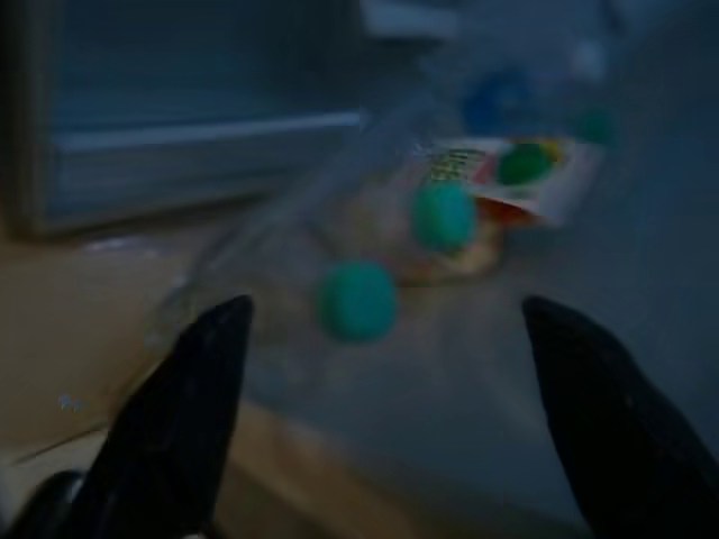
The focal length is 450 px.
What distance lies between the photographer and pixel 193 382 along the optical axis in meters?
0.077

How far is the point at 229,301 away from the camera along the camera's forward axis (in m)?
0.101

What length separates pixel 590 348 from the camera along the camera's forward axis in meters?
0.081

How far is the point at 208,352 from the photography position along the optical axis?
8.3 cm

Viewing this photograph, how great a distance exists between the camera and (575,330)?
0.283ft

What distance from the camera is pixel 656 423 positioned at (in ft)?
0.223

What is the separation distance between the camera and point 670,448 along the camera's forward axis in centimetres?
6.5

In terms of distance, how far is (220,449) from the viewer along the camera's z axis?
0.086 metres

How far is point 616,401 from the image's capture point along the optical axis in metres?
0.073
